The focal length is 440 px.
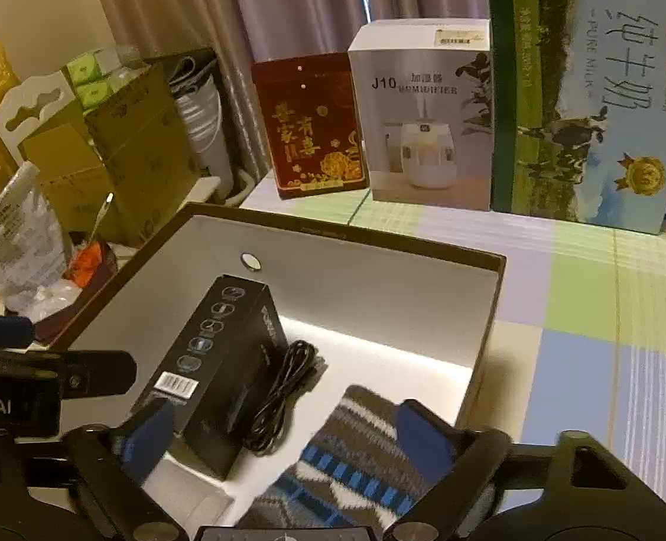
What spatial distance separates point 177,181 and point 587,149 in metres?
1.12

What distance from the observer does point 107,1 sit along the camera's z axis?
1.33 m

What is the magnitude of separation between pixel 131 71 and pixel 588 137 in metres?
1.18

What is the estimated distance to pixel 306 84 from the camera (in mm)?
435

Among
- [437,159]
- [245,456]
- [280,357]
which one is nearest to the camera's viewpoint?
[245,456]

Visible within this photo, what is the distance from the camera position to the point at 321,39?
130.7 cm

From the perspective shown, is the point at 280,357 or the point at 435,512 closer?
the point at 435,512

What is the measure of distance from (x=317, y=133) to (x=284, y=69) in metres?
0.08

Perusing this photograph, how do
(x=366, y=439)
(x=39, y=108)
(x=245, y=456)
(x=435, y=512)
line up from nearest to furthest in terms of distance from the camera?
(x=435, y=512), (x=366, y=439), (x=245, y=456), (x=39, y=108)

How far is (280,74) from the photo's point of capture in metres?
0.43

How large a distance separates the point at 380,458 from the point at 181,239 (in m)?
0.22

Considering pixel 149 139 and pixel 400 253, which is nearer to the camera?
pixel 400 253

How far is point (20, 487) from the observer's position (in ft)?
0.18

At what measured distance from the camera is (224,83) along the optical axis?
4.656 ft

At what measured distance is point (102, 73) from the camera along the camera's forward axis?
1054 millimetres

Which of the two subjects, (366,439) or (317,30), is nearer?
(366,439)

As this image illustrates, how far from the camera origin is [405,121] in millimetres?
420

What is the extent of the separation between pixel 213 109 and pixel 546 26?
123.8cm

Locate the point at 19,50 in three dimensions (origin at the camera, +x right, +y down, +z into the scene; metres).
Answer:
(-1.096, -0.831, 1.154)

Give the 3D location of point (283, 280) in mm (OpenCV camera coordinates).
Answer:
(-39, 8, 354)

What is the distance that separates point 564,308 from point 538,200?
128mm

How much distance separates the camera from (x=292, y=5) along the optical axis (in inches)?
49.03

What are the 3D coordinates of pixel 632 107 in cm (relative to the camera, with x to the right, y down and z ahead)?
(27.7, -15.1, 31.7)
